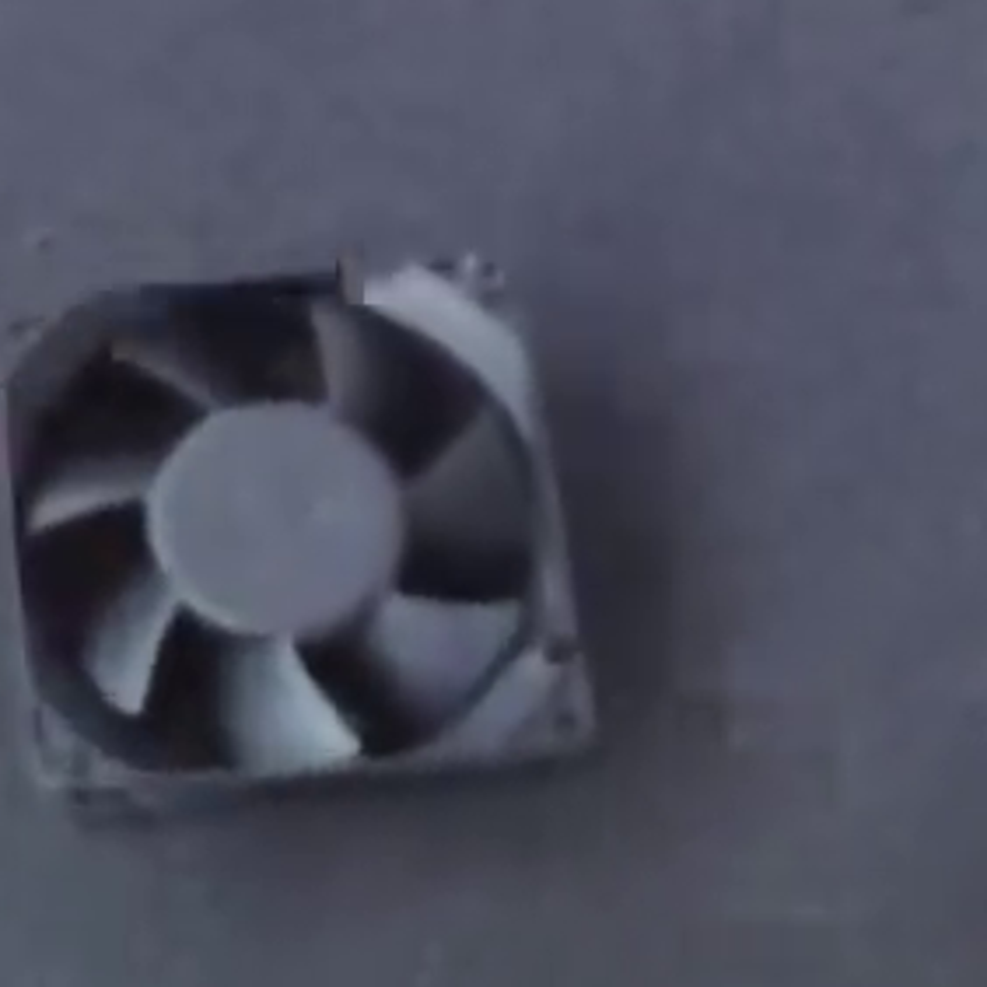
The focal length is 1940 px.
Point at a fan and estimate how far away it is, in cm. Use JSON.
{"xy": [292, 530], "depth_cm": 31.7}
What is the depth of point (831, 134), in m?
0.402
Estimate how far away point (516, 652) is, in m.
0.313
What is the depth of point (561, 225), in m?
0.384
